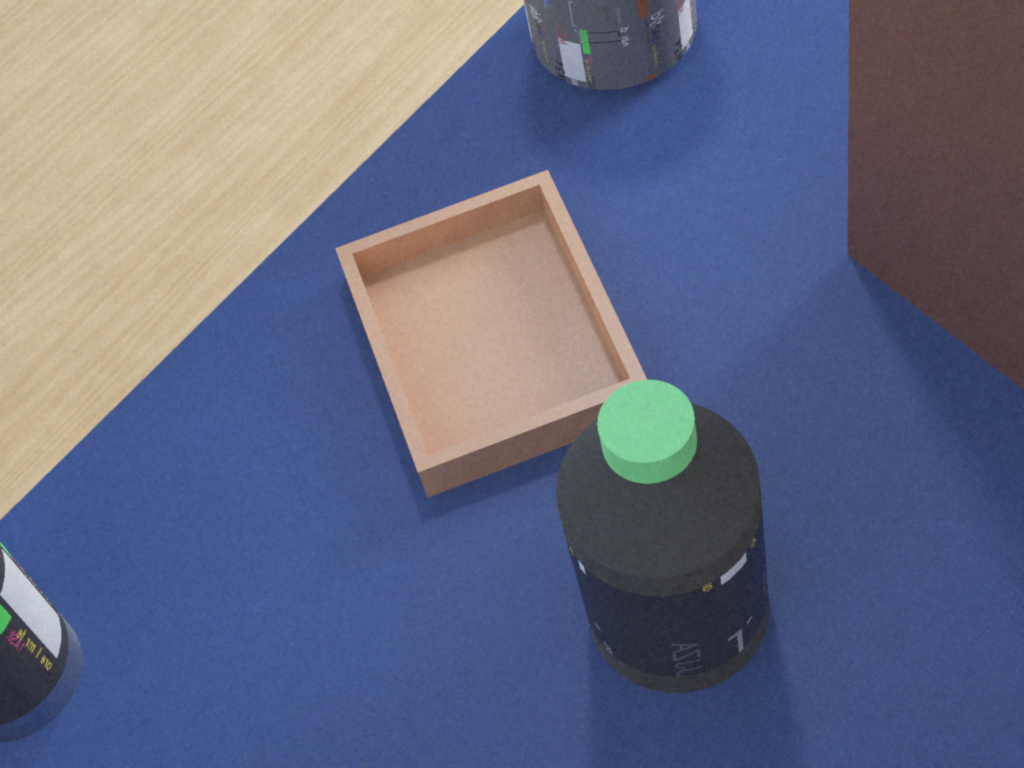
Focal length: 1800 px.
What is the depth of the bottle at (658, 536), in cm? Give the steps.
Real size ≈ 6.4 cm
Edges: (568, 545), (763, 527)
Size in pixels = √((763 − 568)² + (545 − 527)²) = 196 px
Distance from the camera = focal length × real size ÷ size in pixels = 1800 × 6.4 ÷ 196 = 58.8 cm
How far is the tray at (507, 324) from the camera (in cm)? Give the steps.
Real size ≈ 9.6 cm
Edges: (381, 372), (603, 289)
Size in pixels = √((603 − 381)² + (372 − 289)²) = 237 px
Distance from the camera = focal length × real size ÷ size in pixels = 1800 × 9.6 ÷ 237 = 72.9 cm
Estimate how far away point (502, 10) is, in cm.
201.7
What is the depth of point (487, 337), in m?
0.745
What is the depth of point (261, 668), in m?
0.682
